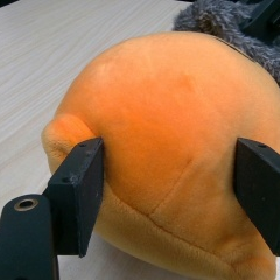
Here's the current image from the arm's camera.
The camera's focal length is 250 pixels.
* **estimated depth of the spot at [186, 68] (inches):** 4
* **farther from lens, the spot at [52, 34] or the spot at [235, 168]:** spot at [52, 34]
* **depth of the orange plush @ [174, 145] (inches):** 3
* **distance from camera to the spot at [78, 235] (inches):** 3
